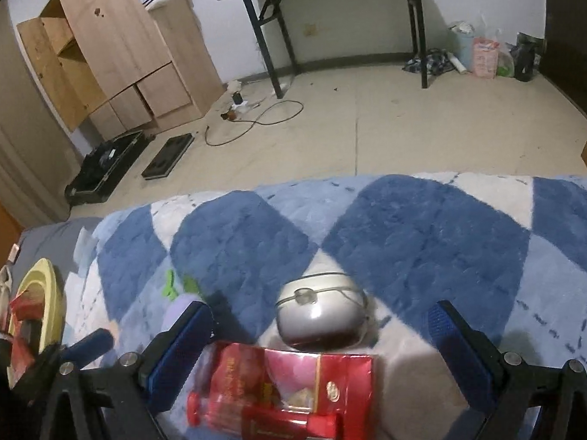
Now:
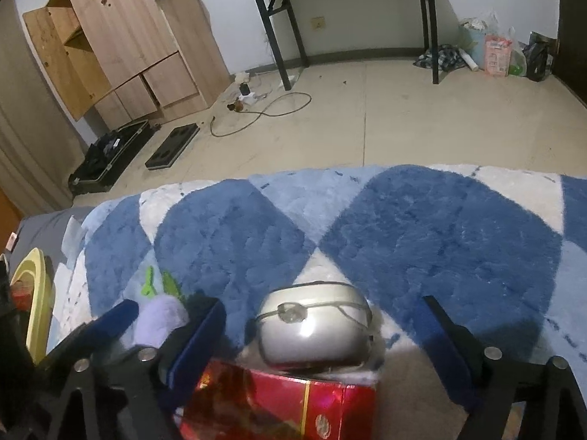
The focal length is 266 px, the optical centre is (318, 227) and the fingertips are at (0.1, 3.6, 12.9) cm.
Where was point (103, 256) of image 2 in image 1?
[117, 264]
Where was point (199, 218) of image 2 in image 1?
[213, 226]
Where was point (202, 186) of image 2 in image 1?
[212, 197]
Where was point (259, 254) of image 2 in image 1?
[270, 256]
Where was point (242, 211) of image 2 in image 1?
[253, 219]
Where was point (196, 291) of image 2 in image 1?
[214, 290]
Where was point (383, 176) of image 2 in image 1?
[374, 186]
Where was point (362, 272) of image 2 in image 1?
[357, 267]
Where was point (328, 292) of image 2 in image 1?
[332, 280]
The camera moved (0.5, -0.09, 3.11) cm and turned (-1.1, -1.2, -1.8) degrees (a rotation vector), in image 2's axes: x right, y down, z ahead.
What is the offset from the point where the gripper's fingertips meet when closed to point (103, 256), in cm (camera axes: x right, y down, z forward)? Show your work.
Match in image 1: (117, 264)
Lens distortion: too large to triangulate
Depth by eye ≈ 22.3 cm
Right of the camera ≈ -24.1 cm
Down from the camera ≈ 3.2 cm
Offset = (right, down, depth) − fingertips = (-24.1, 3.2, 22.3) − (0.1, 3.6, 12.9) = (-24.2, -0.4, 9.4) cm
Would closing now pinch that exact spot? no
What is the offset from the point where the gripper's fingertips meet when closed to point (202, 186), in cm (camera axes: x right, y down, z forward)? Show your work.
Match in image 1: (212, 197)
Lens distortion: too large to triangulate
Depth by eye ≈ 22.5 cm
Right of the camera ≈ -10.6 cm
Down from the camera ≈ -3.8 cm
Offset = (right, down, depth) − fingertips = (-10.6, -3.8, 22.5) − (0.1, 3.6, 12.9) = (-10.7, -7.4, 9.6) cm
Would closing now pinch that exact spot? no
